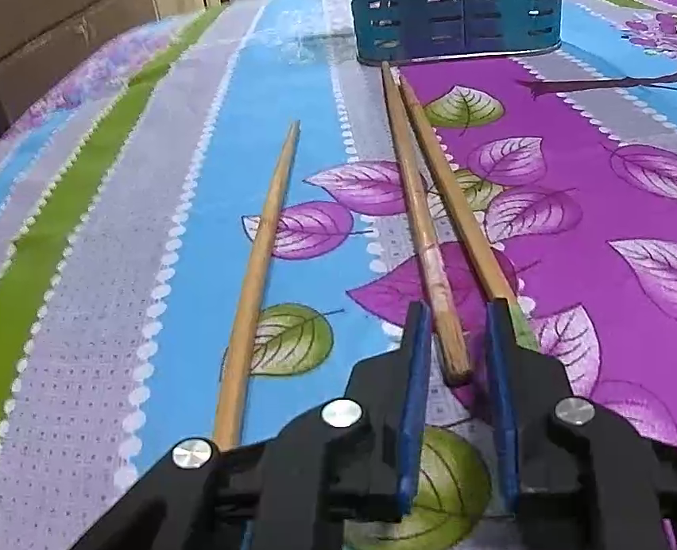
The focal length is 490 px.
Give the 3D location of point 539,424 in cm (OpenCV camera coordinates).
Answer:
(3.2, 2.6, 7.5)

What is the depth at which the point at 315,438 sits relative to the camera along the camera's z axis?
7.8cm

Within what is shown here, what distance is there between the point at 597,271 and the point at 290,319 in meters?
0.094

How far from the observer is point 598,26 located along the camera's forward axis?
0.305m

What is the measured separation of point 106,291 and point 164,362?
50 millimetres

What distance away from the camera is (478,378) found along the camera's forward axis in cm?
11.7

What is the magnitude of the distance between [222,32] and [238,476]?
479mm

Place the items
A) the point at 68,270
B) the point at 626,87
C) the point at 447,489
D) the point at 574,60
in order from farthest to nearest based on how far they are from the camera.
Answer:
1. the point at 574,60
2. the point at 626,87
3. the point at 68,270
4. the point at 447,489

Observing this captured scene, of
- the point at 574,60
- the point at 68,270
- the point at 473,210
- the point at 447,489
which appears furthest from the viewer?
the point at 574,60

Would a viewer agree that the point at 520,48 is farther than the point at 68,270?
Yes

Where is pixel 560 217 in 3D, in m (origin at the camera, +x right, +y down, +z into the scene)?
(0.076, -0.019, 0.155)

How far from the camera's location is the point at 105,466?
0.117 m

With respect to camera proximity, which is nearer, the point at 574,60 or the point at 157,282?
the point at 157,282

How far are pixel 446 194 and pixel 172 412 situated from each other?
0.118 m

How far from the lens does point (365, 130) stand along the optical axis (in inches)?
8.94

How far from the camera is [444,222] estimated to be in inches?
6.49

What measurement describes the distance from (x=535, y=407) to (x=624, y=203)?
0.111 m

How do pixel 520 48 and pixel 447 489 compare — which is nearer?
pixel 447 489

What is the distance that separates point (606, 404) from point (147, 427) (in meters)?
0.119

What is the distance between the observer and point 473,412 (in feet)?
0.362

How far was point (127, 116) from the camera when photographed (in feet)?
1.030

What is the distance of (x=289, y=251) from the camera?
0.169 m

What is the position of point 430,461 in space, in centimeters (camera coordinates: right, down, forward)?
(1.9, 4.3, 10.4)
